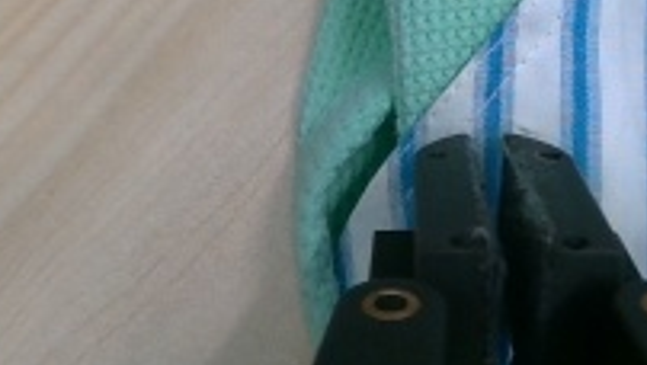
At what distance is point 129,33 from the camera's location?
0.14 metres

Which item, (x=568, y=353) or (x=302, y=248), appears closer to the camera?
(x=568, y=353)

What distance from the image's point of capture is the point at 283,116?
0.428 feet

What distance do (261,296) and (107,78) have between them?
51 millimetres

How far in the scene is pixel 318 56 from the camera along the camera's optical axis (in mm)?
132

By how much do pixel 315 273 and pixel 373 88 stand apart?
0.100ft

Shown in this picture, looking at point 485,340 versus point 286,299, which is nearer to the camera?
point 485,340

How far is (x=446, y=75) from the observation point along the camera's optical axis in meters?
0.10

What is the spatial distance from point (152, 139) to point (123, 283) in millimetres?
26

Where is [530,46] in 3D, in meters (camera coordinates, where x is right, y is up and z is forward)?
(0.030, 0.020, 0.097)

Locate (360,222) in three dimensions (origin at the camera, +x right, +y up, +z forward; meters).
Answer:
(0.006, -0.006, 0.099)

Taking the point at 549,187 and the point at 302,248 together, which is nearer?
the point at 549,187

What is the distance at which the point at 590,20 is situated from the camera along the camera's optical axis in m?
0.10

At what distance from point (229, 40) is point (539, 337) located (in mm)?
88

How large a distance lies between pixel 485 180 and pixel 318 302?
0.04 m

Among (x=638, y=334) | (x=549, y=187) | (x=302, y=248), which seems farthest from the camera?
(x=302, y=248)

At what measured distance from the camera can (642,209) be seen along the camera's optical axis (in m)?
0.09

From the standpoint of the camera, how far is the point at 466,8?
0.330 ft

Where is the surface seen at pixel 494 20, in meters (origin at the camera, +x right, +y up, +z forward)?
(0.026, 0.024, 0.100)

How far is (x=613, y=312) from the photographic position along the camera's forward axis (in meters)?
0.07

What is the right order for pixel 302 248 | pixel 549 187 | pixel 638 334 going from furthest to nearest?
pixel 302 248
pixel 549 187
pixel 638 334

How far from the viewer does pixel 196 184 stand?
0.13 metres

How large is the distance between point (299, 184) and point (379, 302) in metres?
0.05
